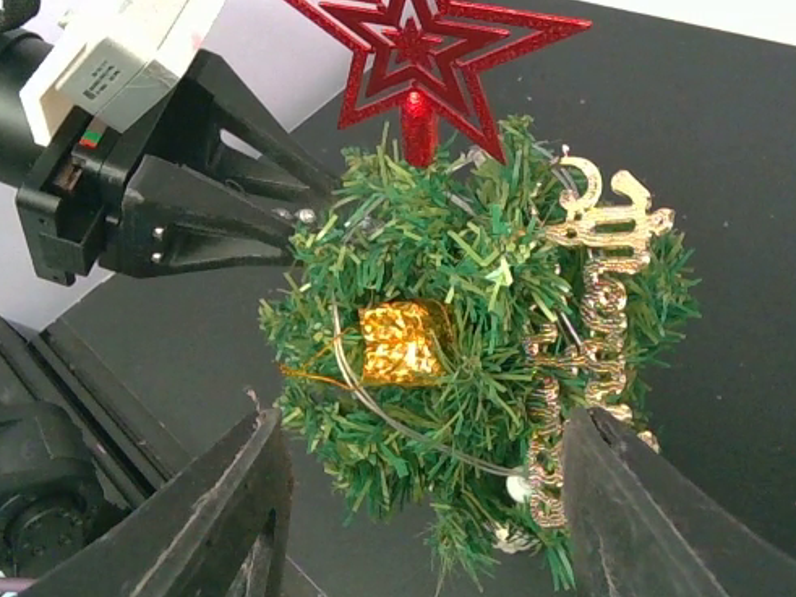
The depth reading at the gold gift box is 9 inches.
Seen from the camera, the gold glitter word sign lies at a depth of 9 inches.
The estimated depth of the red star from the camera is 7 inches.
